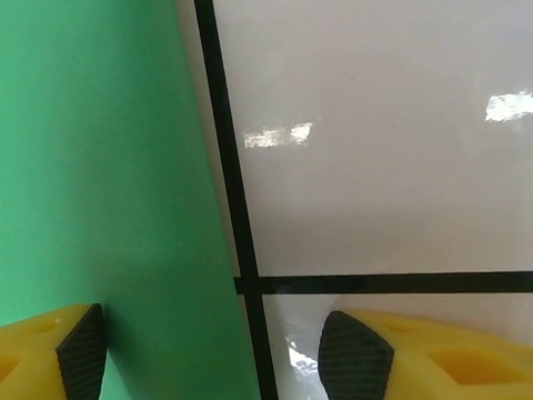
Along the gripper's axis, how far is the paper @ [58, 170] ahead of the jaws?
2.1 centimetres
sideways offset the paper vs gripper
3.8 centimetres to the left
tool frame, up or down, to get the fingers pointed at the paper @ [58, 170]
up
